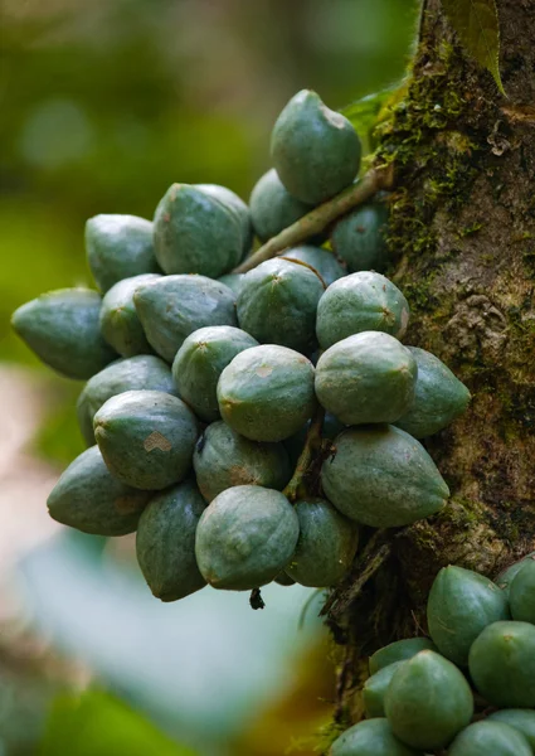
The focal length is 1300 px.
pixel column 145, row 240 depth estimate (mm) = 574
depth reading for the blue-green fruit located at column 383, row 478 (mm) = 457
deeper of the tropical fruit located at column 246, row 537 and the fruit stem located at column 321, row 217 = fruit stem
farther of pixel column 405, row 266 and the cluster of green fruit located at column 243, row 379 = pixel column 405, row 266
